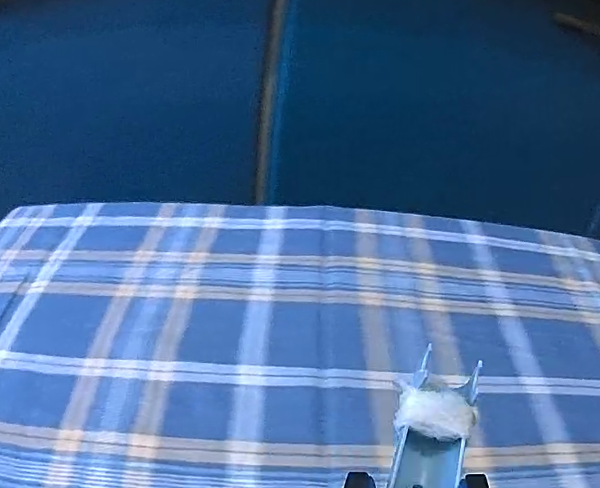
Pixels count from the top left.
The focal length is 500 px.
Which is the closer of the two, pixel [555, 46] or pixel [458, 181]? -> Pixel [555, 46].
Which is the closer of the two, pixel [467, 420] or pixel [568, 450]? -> Pixel [467, 420].
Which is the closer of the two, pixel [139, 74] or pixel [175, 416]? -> Pixel [175, 416].
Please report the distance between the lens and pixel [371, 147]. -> 22.2 inches.
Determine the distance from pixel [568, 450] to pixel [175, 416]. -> 7.7 inches.
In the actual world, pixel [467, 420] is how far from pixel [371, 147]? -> 18.6 inches.
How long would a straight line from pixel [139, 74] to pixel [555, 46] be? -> 17.8 inches.
